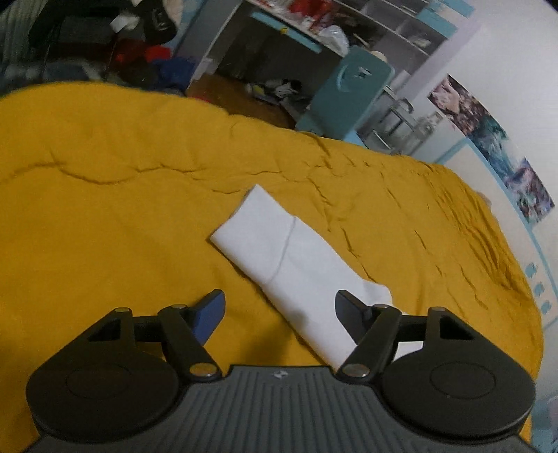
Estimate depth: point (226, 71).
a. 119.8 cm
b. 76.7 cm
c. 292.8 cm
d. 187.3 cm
d

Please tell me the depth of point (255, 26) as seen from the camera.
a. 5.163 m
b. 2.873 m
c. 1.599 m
c

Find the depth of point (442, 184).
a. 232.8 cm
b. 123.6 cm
b

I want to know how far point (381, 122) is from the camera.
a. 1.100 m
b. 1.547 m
b

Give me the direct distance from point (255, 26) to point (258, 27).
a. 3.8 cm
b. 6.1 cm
a

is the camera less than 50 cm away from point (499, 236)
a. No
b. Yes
a

